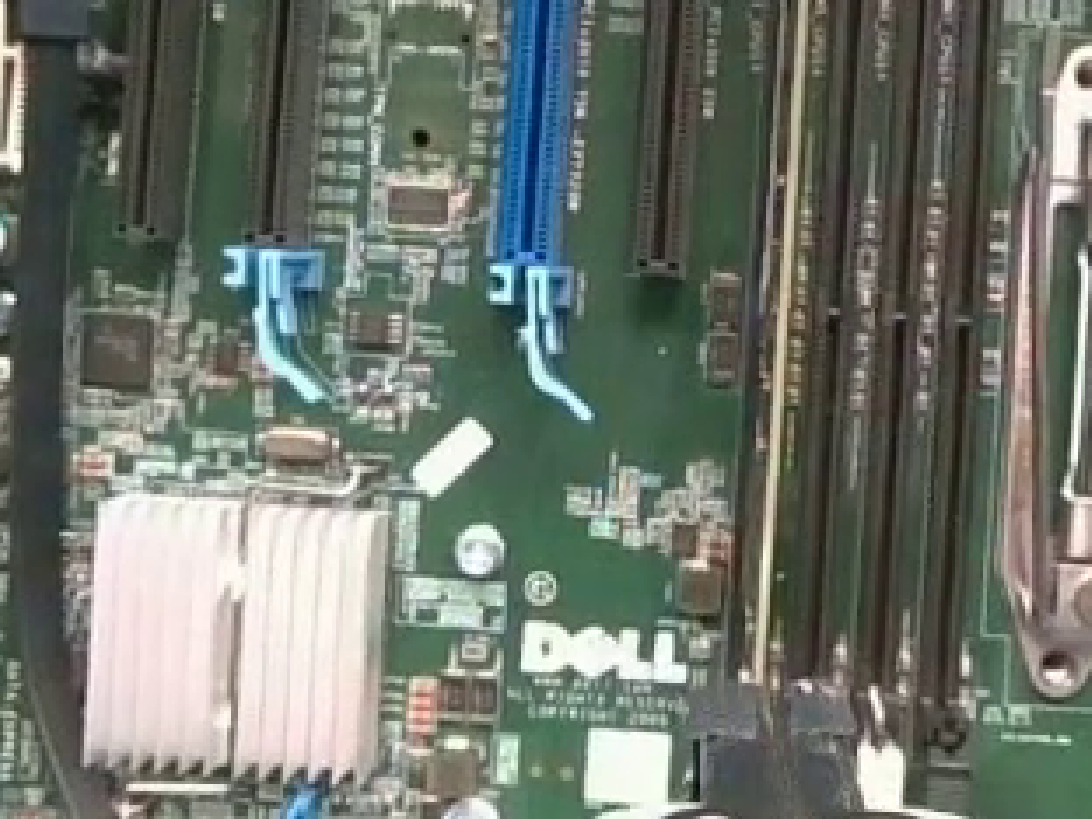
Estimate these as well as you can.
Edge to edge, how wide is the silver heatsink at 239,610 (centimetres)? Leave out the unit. 4.5
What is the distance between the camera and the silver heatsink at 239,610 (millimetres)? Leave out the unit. 215
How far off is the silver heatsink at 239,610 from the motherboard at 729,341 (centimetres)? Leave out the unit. 8.8
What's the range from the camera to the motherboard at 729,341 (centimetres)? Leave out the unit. 22.1
